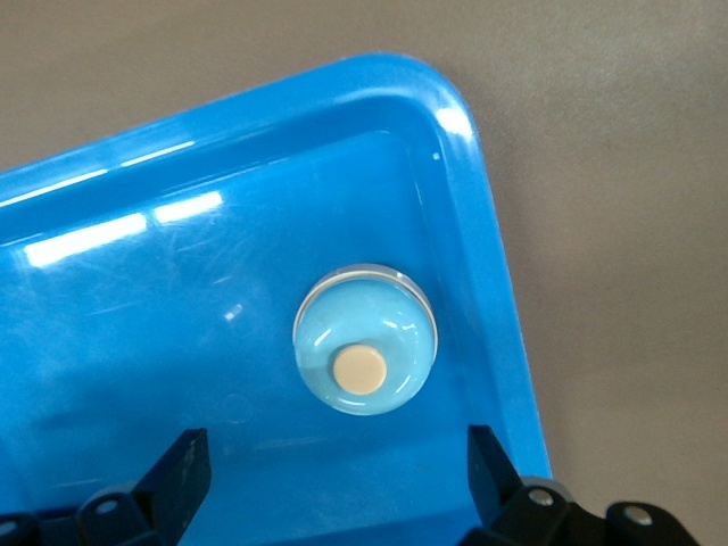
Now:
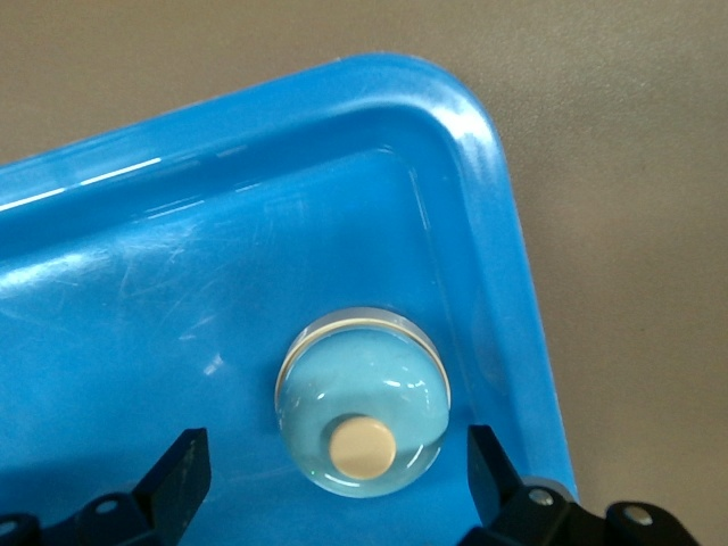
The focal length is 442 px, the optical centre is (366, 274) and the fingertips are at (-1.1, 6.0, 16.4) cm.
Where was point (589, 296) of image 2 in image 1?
[560, 257]
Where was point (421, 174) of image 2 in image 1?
[415, 153]
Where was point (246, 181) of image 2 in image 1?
[270, 157]
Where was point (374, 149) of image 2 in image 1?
[376, 131]
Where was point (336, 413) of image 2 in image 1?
[340, 342]
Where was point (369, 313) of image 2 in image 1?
[370, 267]
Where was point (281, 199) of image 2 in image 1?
[300, 172]
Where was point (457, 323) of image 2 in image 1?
[446, 284]
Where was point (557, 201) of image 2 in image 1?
[533, 176]
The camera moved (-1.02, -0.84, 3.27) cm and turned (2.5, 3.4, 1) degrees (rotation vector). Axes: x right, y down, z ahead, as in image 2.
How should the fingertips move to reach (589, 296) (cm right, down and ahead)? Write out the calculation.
Same point in image 1: (560, 257)
Lens distortion: small
With the camera's turn undone = (560, 257) rotated by (-2.5, -3.4, -1) degrees = (529, 273)
Shift in x = 529 - 589 = -60 px
Pixels from centre = 529 - 366 = 163 px
Depth = (focal length * move right - pixels from centre * move ahead) / shift = (442 * (-1.02) - 163 * 3.27) / (-60) = (-450.84 - 533.01) / (-60) = -983.85 / (-60) = 16.4 cm
Right of the camera = (x - centre x) * depth / focal length = (589 - 366) * 16.4 / 442 = 8.3 cm
Down from the camera = (y - centre y) * depth / focal length = (296 - 274) * 16.4 / 442 = 0.8 cm
From the fingertips = (right, down, depth) - fingertips = (8.3, 0.8, 16.4) - (-1.1, 6.0, 16.4) = (9.4, -5.2, 0.0) cm
Between the fingers? no
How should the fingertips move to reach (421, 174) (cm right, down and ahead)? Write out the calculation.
Same point in image 1: (415, 153)
Lens distortion: small
With the camera's turn undone = (415, 153) rotated by (-2.5, -3.4, -1) degrees = (386, 173)
Shift in x = 386 - 421 = -35 px
Pixels from centre = 386 - 366 = 20 px
Depth = (focal length * move right - pixels from centre * move ahead) / shift = (442 * (-1.02) - 20 * 3.27) / (-35) = (-450.84 - 65.4) / (-35) = -516.24 / (-35) = 14.7 cm
Right of the camera = (x - centre x) * depth / focal length = (421 - 366) * 14.7 / 442 = 1.8 cm
Down from the camera = (y - centre y) * depth / focal length = (174 - 274) * 14.7 / 442 = -3.3 cm
From the fingertips = (right, down, depth) - fingertips = (1.8, -3.3, 14.7) - (-1.1, 6.0, 16.4) = (2.9, -9.3, -1.7) cm
Between the fingers? no
